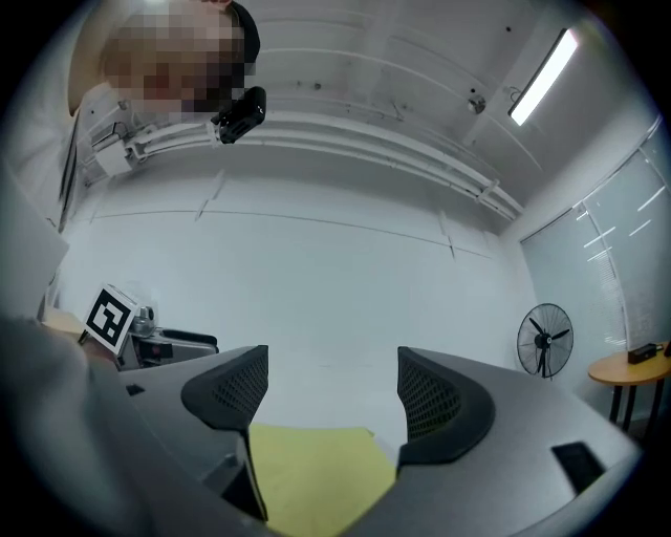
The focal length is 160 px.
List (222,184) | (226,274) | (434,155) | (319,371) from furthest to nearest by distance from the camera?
(222,184), (434,155), (226,274), (319,371)

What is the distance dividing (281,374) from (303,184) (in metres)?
1.578

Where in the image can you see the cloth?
(315,468)

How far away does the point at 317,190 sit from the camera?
142.6cm

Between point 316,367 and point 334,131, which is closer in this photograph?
point 316,367

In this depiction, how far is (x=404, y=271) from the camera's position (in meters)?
1.221

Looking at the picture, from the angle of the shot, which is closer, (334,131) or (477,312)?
(334,131)

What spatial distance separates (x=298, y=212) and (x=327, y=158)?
3.149 ft

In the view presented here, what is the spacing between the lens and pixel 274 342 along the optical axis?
0.865m

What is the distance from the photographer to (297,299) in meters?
0.990

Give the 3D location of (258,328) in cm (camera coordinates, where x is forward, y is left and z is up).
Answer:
(87.7, 46.7, -36.9)

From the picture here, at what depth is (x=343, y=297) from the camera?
41.44 inches

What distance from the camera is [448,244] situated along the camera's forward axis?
1.442m

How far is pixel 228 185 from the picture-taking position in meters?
1.280

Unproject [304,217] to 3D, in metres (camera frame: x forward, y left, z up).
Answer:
(1.227, 0.246, 0.406)

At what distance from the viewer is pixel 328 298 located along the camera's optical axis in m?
1.031

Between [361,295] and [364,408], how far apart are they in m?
0.745

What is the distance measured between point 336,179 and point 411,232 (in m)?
0.930
